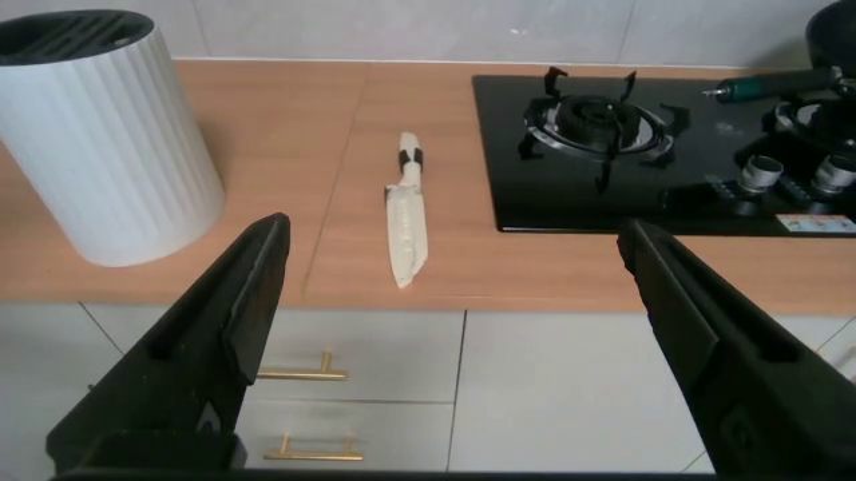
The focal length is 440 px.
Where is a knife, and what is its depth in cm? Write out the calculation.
Location: (407, 213)
Edges: (385, 211), (424, 209)
Apparent size = sqrt((424 - 385)**2 + (211 - 209)**2) = 39 px
Physical size ~ 4.4 cm
Distance = focal length * physical size / apparent size = 440 * 4.4 / 39 = 49.6 cm
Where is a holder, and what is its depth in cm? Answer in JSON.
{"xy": [115, 134], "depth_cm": 37.9}
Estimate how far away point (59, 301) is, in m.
0.409
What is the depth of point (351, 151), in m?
0.595
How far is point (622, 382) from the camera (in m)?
0.551
